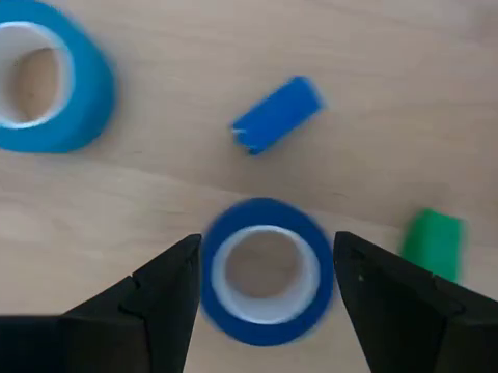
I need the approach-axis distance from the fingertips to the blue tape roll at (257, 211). 3.4cm
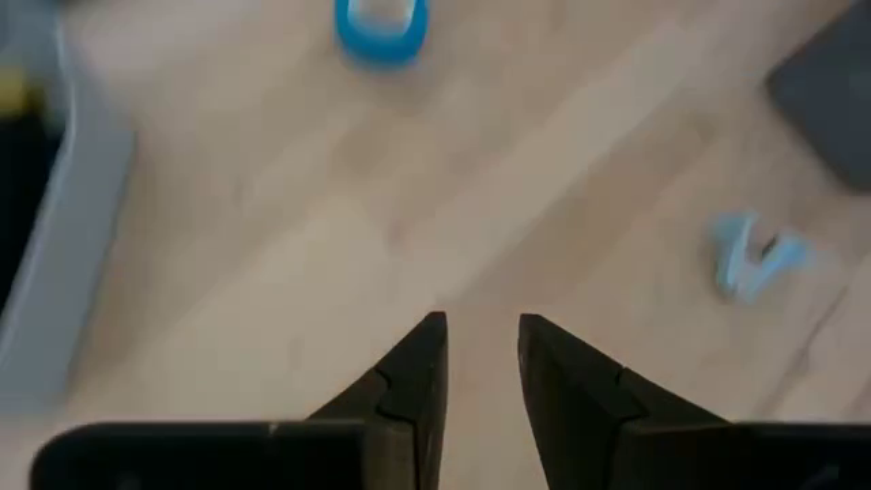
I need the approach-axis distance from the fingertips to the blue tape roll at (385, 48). 21.5cm
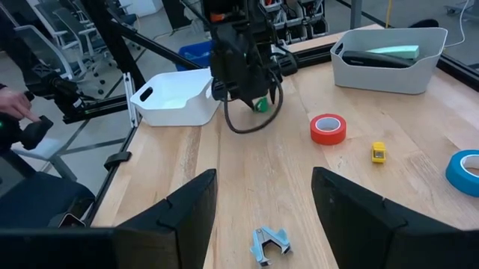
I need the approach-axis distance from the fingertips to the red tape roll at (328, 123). 32.7cm
